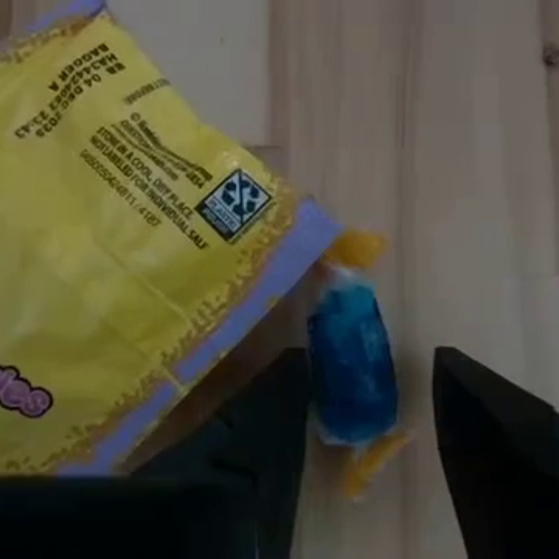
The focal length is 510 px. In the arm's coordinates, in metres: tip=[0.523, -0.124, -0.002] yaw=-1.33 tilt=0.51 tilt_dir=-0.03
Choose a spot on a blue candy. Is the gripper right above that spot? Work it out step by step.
Blue candy: at (351, 370)
Where the gripper would land: (357, 367)
Offset right in the image: about -0.003 m
Offset up in the image: about 0.000 m
Image right, in the arm's axes = (cos(yaw), sin(yaw)) = (cos(-1.33), sin(-1.33)) = (0.238, -0.971)
Image up, in the arm's axes = (-sin(yaw), cos(yaw)) = (0.971, 0.238)
Move = offset right * image right + offset up * image up = -0.003 * (0.238, -0.971) + 0.000 * (0.971, 0.238) = (-0.001, 0.003) m
Target = tip + move = (0.523, -0.124) + (-0.001, 0.003) = (0.522, -0.121) m
Distance to move = sqrt((-0.001)^2 + 0.003^2) = 0.003 m
Lined up (within 0.02 m)? 0.003 < 0.02, so yes
